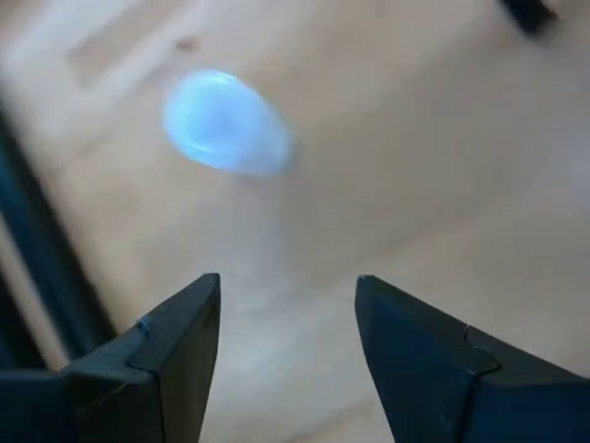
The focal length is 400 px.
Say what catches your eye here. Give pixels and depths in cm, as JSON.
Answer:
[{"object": "black metal frame rail", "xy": [32, 228], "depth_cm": 21.0}, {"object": "white cap", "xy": [226, 118], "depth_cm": 20.0}]

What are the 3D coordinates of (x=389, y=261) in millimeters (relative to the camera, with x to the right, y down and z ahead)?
(43, 19, 189)

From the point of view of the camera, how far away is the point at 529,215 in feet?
0.58

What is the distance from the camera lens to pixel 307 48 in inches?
7.55

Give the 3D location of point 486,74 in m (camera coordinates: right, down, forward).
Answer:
(0.081, -0.063, 0.177)

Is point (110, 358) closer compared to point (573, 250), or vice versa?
point (110, 358)

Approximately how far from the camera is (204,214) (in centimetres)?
20.7

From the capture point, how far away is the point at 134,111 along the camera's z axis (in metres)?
0.21

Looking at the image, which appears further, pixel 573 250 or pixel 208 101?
pixel 208 101

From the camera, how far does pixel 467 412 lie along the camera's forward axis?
0.209ft

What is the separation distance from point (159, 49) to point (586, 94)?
198 millimetres

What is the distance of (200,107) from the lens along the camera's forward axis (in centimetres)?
20.3

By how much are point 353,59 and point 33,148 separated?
0.19 metres

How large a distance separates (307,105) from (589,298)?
145 millimetres

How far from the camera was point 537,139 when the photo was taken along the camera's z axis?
0.17m

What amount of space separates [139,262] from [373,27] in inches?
6.61

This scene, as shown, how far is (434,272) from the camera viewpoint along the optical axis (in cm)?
18.5

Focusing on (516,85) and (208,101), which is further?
(208,101)
